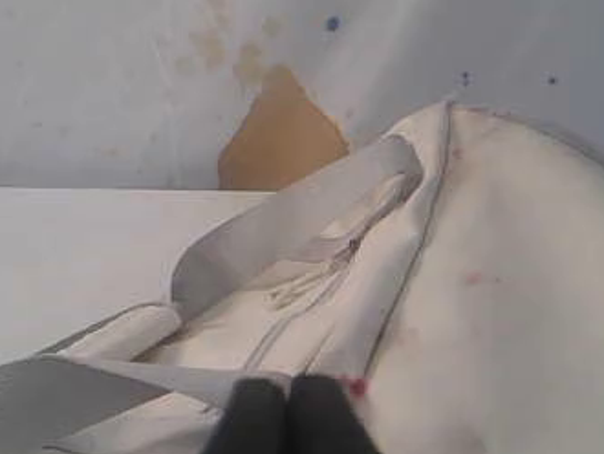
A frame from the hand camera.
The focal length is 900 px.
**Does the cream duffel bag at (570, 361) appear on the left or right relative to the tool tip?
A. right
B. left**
A

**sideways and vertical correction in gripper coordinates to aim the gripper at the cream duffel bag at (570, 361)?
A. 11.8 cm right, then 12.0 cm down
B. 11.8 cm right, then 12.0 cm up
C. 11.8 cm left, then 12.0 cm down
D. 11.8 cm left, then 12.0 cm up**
A

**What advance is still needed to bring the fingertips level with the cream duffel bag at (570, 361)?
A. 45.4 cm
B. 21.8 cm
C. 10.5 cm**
B

